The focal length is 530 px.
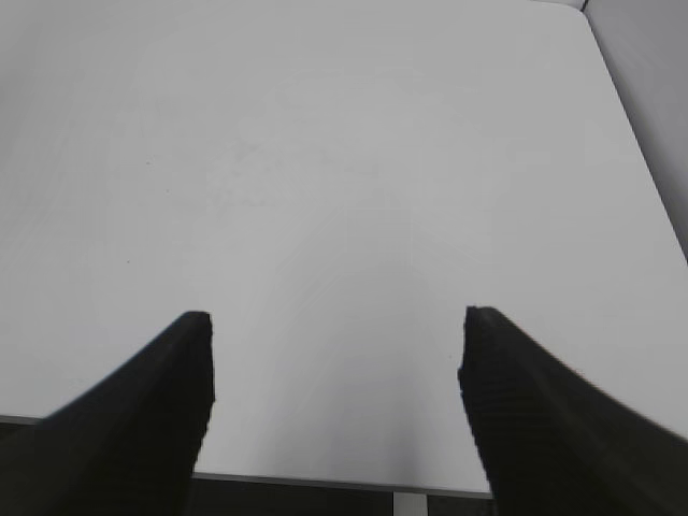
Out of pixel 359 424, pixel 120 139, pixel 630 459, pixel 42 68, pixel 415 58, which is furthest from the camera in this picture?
pixel 415 58

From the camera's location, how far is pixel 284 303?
389mm

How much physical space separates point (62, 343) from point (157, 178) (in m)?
0.156

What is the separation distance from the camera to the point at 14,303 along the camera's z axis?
1.215 feet

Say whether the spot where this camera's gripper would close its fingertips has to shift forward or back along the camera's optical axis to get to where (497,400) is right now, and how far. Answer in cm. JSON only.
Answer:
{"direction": "back", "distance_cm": 2.1}

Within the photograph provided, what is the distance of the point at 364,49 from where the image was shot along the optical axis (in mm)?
592

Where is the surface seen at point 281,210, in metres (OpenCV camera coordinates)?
(-0.055, -0.024, 0.443)

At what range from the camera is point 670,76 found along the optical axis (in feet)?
1.726

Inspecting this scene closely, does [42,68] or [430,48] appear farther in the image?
[430,48]

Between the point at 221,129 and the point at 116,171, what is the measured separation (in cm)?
10.0

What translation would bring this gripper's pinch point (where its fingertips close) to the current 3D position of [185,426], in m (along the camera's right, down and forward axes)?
(-0.029, 0.010, -0.020)

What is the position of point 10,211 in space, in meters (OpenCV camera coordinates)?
(-0.263, -0.021, 0.416)

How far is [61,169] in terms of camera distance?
447 mm

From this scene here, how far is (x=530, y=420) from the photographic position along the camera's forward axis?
0.086m

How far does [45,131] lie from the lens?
1.545ft

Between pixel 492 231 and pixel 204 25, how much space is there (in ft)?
1.281

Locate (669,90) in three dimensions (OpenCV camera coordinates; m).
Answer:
(0.320, -0.146, 0.527)

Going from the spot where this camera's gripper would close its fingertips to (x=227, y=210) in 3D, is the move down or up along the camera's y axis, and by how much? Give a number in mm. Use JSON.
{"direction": "up", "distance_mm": 49}

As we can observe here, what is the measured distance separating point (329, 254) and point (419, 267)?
0.239 ft

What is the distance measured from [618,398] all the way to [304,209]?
273 millimetres

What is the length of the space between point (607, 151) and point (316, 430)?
0.395m

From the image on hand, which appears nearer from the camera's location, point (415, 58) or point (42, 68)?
point (42, 68)

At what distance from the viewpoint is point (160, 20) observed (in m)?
0.588

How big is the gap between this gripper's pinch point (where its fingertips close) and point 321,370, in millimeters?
249

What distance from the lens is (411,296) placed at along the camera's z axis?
0.403 meters

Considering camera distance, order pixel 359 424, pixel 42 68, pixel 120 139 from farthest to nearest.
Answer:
pixel 42 68 → pixel 120 139 → pixel 359 424

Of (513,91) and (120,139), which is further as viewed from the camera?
(513,91)
